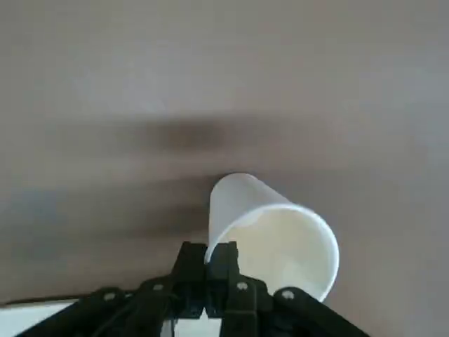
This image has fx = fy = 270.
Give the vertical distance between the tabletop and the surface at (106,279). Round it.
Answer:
0 in.
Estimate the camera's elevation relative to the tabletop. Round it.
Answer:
10 in.
